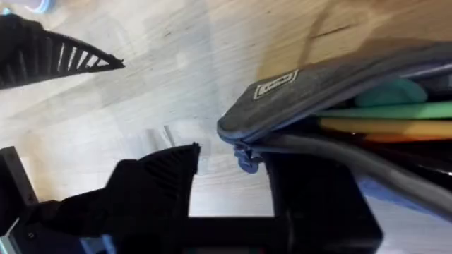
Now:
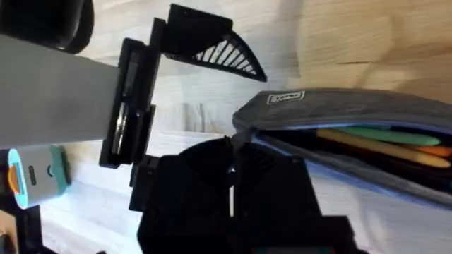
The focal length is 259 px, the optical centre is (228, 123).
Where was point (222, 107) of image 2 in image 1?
[190, 125]
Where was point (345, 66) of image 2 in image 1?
[323, 39]
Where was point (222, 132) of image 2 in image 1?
hidden
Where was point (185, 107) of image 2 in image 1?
[150, 134]
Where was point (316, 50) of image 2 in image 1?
[280, 27]
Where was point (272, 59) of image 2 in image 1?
[230, 53]
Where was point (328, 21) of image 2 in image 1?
out of view
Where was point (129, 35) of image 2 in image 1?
hidden
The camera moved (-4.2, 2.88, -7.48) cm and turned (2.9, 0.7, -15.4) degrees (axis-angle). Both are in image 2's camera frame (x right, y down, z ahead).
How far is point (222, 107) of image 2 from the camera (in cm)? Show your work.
In image 1: (190, 125)
Lens distortion: small
Corrected for the turn = (190, 125) rotated by (-2.9, -0.7, 15.4) degrees = (186, 127)
Disparity in x = 186 - 222 = -36 px
Pixels from centre = 186 - 228 = -42 px
Depth = (focal length · move right - pixels from centre · move ahead) / disparity = (259 · (-4.2) - (-42) · (-7.48)) / (-36) = (-1087.8 - 314.16) / (-36) = -1401.96 / (-36) = 38.9 cm
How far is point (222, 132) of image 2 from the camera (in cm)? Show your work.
In image 1: hidden, so can't triangulate
Depth ≈ 39.5 cm
